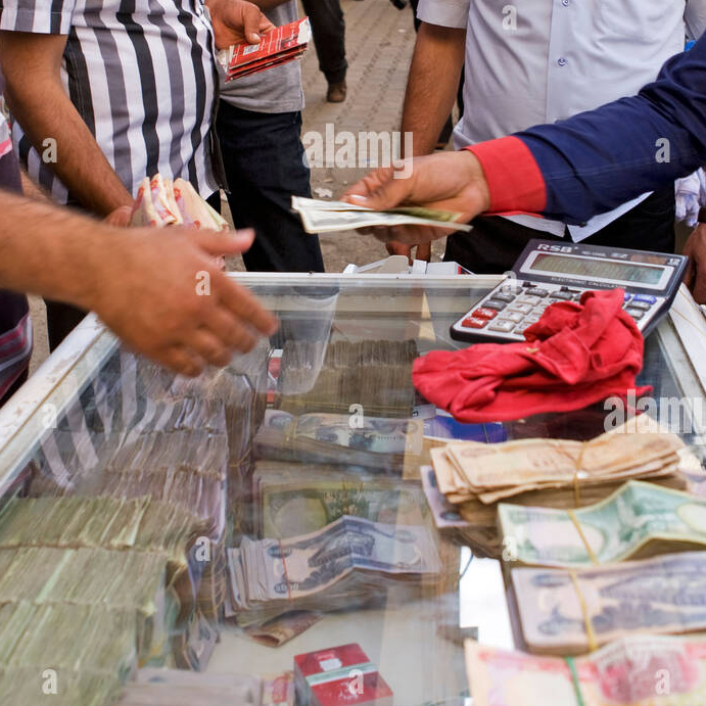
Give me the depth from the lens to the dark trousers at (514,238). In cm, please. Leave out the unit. 203.3
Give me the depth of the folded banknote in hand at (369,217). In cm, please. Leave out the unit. 149.3
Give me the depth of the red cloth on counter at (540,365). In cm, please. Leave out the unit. 146.1
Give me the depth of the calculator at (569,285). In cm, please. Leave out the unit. 161.6
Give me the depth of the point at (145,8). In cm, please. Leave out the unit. 192.3
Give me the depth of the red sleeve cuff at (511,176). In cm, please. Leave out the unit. 165.1
